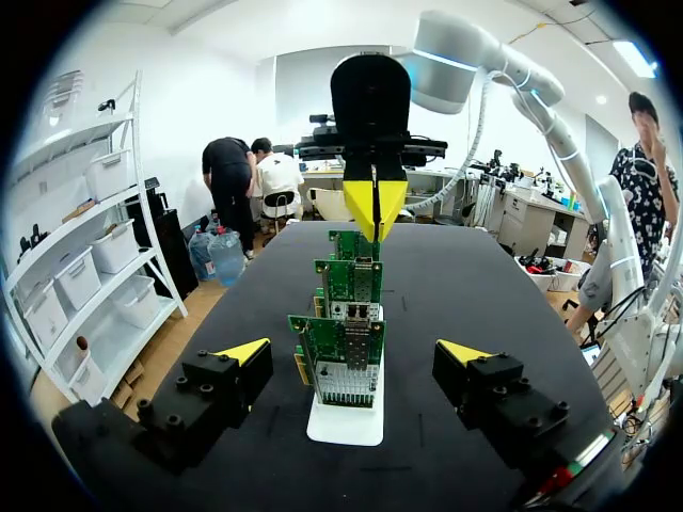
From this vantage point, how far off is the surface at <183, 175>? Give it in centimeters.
167.0 cm
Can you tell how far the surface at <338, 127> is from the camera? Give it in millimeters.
182 mm
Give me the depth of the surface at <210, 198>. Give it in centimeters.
217.4 cm
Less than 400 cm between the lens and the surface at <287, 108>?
yes
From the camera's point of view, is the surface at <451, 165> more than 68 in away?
yes
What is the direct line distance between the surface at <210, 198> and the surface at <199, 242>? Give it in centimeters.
86.1 cm
